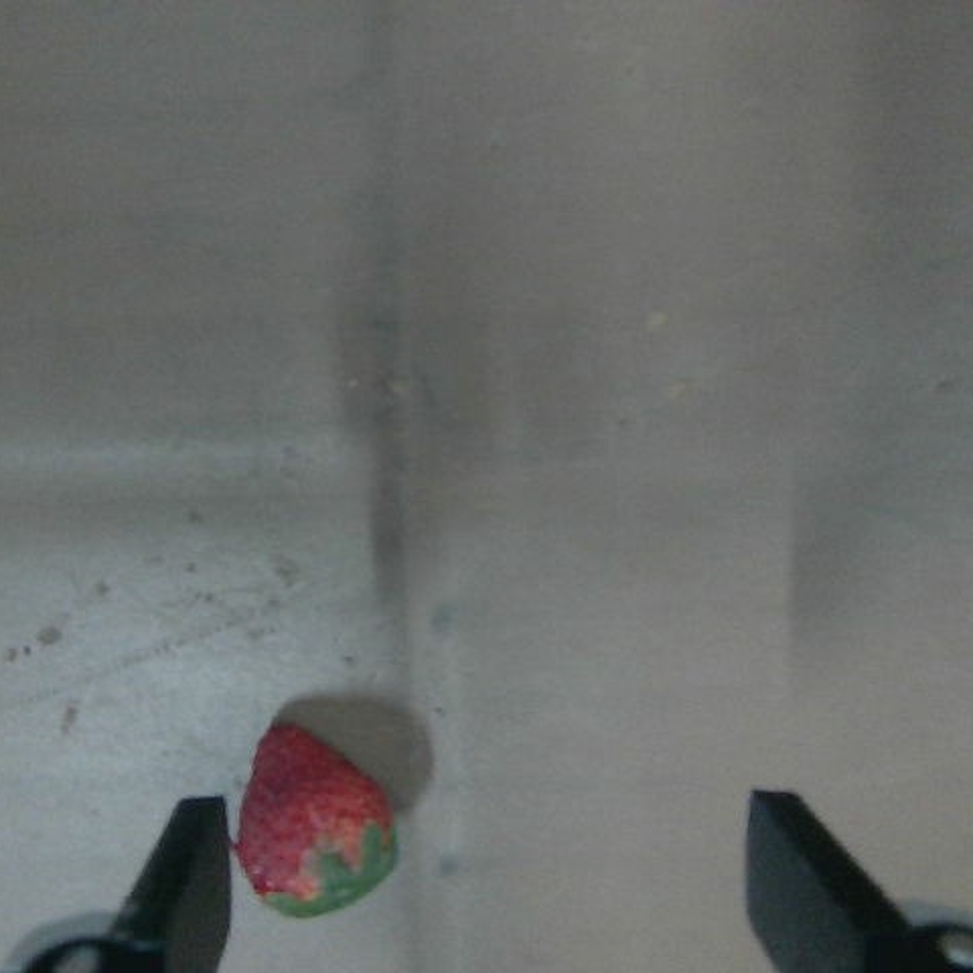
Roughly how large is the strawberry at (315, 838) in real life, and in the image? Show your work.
Actual size ≈ 3.3 cm
Edges: (247, 784), (376, 886)
Size in pixels = √((376 - 247)² + (886 - 784)²) = 164 px
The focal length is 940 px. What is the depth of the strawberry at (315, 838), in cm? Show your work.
Distance = focal length · actual size / size in pixels = 940 · 3.3 / 164 = 18.9 cm
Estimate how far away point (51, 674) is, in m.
0.201
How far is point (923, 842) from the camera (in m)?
0.202
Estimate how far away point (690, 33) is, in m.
0.165
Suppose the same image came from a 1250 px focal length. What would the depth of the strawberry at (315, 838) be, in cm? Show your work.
Distance = focal length · actual size / size in pixels = 1250 · 3.3 / 164 = 25.2 cm
